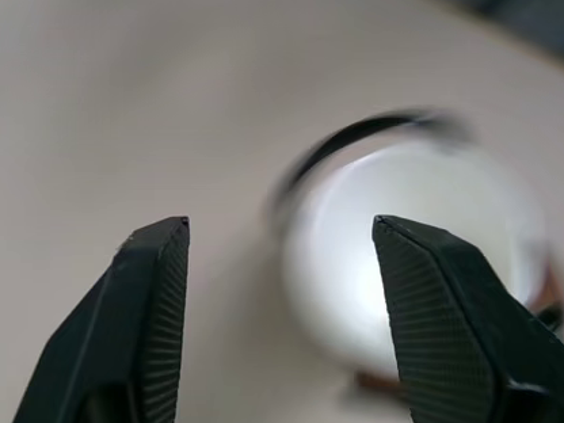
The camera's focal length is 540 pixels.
[INFO] true distance the spot at pixel column 540, row 334 to the spot at pixel column 170, row 377: 4.8 cm.
[INFO] real distance the spot at pixel column 477, row 282 to the spot at pixel column 457, row 251: 0.7 cm.
[INFO] range to the spot at pixel column 457, row 269: 7.7 cm.
[INFO] distance the spot at pixel column 456, row 332 to the spot at pixel column 552, row 338: 1.1 cm.
[INFO] the spot at pixel column 552, row 338 depth (from camera): 6.8 cm.
[INFO] depth to the spot at pixel column 457, row 251: 8.0 cm.
[INFO] sensor-to-spot at pixel column 170, row 377 distance: 7.5 cm.
